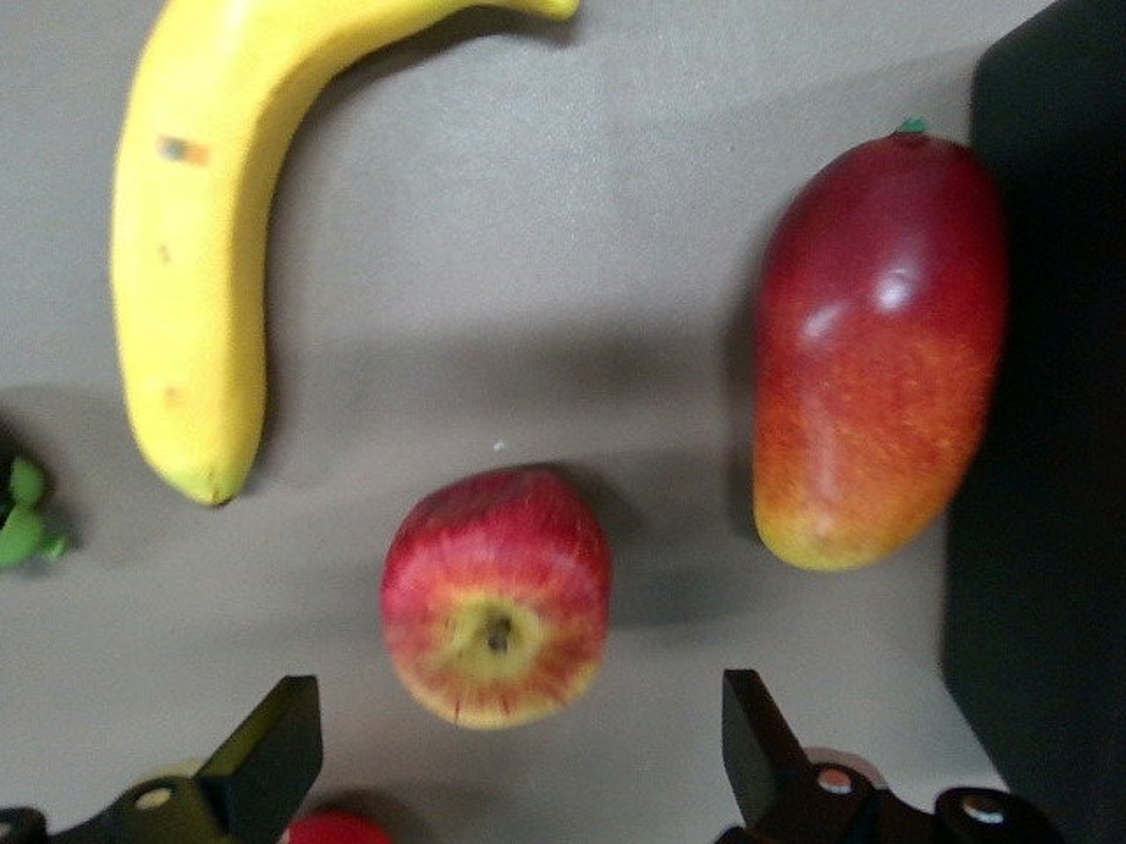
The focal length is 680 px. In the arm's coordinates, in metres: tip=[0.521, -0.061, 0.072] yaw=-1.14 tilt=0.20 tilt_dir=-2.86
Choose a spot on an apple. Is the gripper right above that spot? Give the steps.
Apple: pixel (495, 589)
Going straight down, the gripper lands at: (531, 647)
Offset right in the image: about -0.009 m
Offset up in the image: about 0.016 m
Image right, in the arm's axes = (cos(yaw), sin(yaw)) = (cos(-1.14), sin(-1.14)) = (0.418, -0.909)
Image up, in the arm's axes = (-sin(yaw), cos(yaw)) = (0.909, 0.418)
Move = offset right * image right + offset up * image up = -0.009 * (0.418, -0.909) + 0.016 * (0.909, 0.418) = (0.011, 0.015) m
Target = tip + move = (0.521, -0.061) + (0.011, 0.015) = (0.532, -0.046) m
Length of the move = sqrt(0.011^2 + 0.015^2) = 0.019 m
Lined up (within 0.02 m)? 0.019 < 0.02, so yes
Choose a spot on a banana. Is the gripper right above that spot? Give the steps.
Banana: pixel (233, 71)
Going straight down, the gripper lands at: (531, 647)
Offset right in the image: about -0.071 m
Offset up in the image: about 0.146 m
Image right, in the arm's axes = (cos(yaw), sin(yaw)) = (cos(-1.14), sin(-1.14)) = (0.418, -0.909)
Image up, in the arm's axes = (-sin(yaw), cos(yaw)) = (0.909, 0.418)
Move = offset right * image right + offset up * image up = -0.071 * (0.418, -0.909) + 0.146 * (0.909, 0.418) = (0.103, 0.126) m
Target = tip + move = (0.521, -0.061) + (0.103, 0.126) = (0.624, 0.065) m
Length of the move = sqrt(0.103^2 + 0.126^2) = 0.163 m
Lined up (within 0.02 m)? 0.163 >= 0.02, so no
